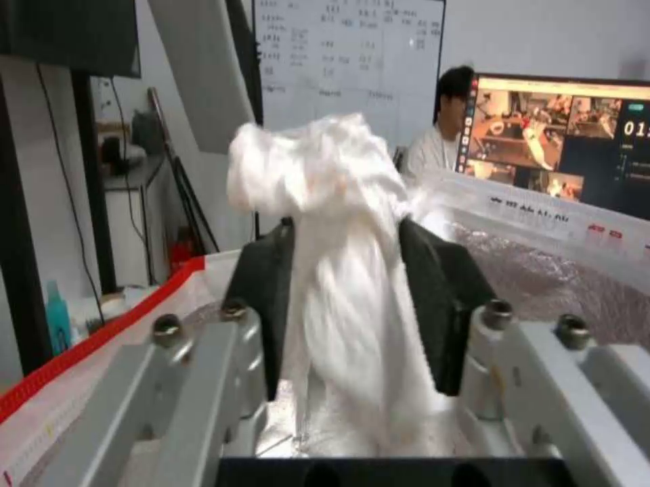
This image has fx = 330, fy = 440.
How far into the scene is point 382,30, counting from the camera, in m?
2.670 m

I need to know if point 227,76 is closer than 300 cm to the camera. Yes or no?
yes

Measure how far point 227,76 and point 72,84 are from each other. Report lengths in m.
0.557 m

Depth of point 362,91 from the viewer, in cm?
276.9 cm

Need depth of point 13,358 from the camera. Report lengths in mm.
699 mm

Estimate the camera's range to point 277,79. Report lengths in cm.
257.8 cm

